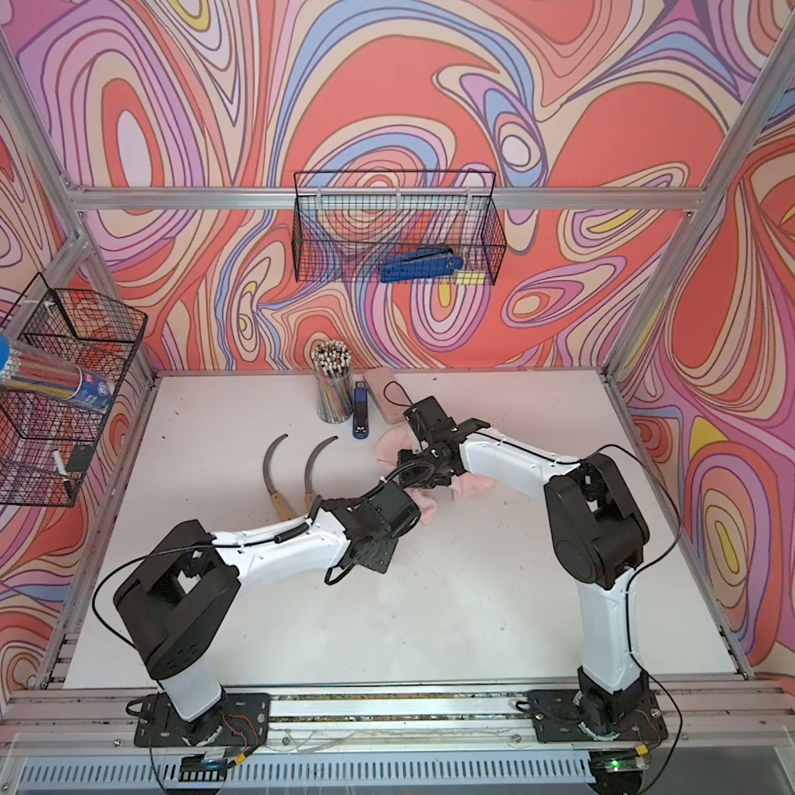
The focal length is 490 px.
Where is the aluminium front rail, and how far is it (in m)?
(100, 719), 0.760 m
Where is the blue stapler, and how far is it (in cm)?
(360, 391), 115.2 cm
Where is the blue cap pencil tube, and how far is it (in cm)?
(52, 375), 70.6 cm
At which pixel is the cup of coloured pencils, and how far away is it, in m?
(335, 401), 1.076 m
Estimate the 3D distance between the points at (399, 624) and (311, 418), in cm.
49.1
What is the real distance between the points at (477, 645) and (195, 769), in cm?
47.5
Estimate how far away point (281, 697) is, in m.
0.783
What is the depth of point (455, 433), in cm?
74.4
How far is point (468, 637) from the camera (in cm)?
83.1
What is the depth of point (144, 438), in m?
1.102
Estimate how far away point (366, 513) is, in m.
0.689
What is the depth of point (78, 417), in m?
0.732
